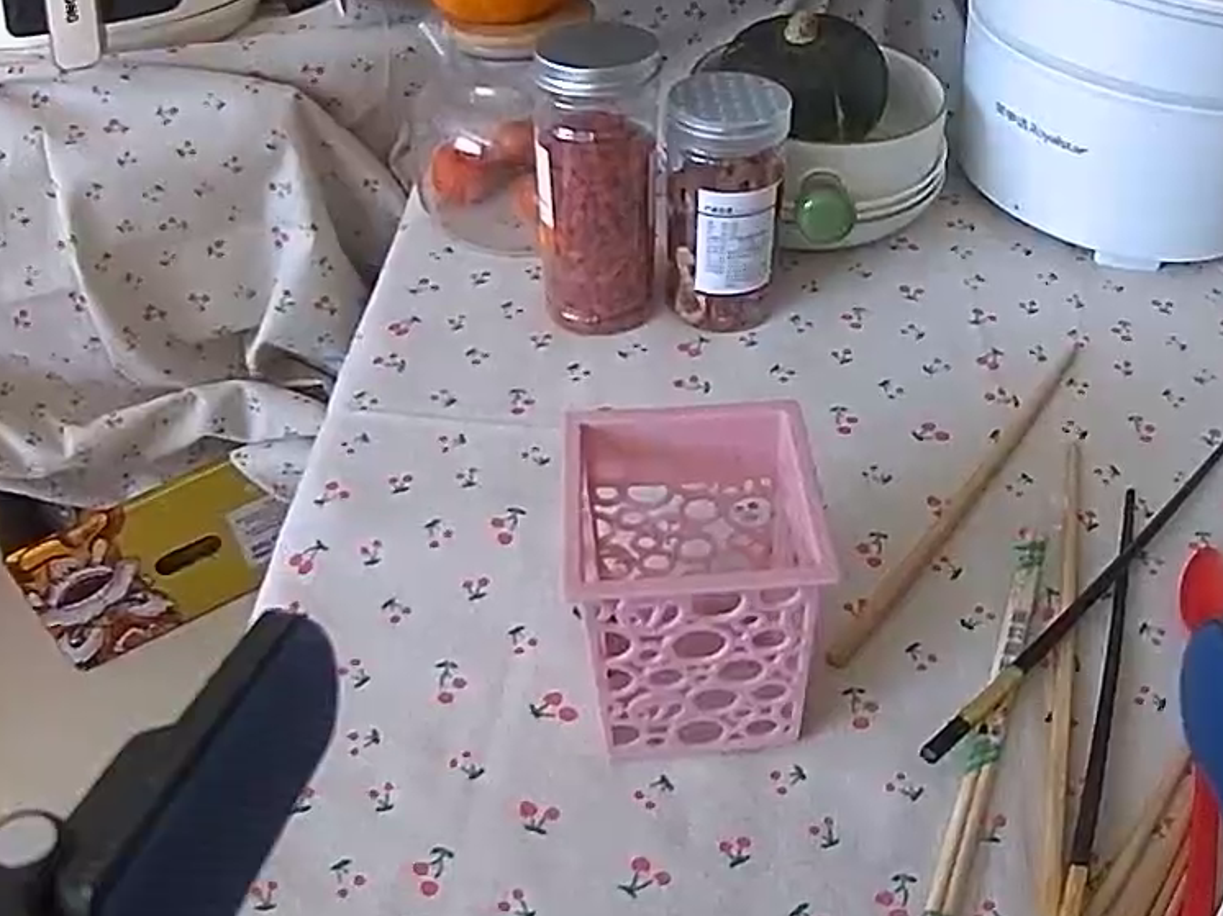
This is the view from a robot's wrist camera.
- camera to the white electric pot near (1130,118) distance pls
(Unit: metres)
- 0.508 metres
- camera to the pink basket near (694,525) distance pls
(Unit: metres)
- 0.340 metres
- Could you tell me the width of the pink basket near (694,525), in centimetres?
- 7.3 centimetres
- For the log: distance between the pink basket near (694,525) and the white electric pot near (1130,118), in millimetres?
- 333 millimetres
